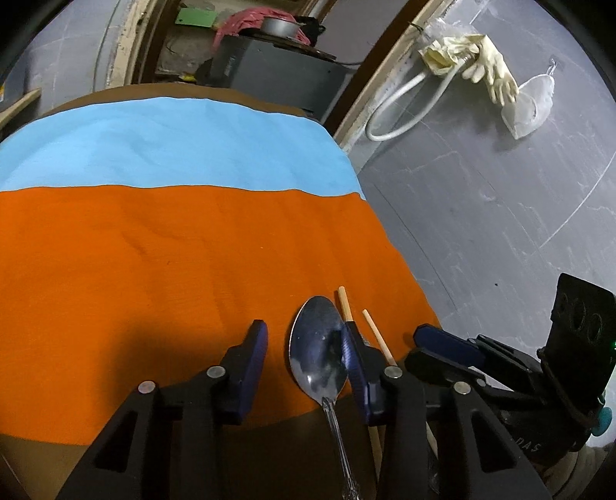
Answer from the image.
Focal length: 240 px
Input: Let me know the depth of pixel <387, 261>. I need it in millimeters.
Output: 209
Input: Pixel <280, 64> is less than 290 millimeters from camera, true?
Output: nope
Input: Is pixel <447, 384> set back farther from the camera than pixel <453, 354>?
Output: nope
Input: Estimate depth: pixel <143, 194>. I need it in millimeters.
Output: 123
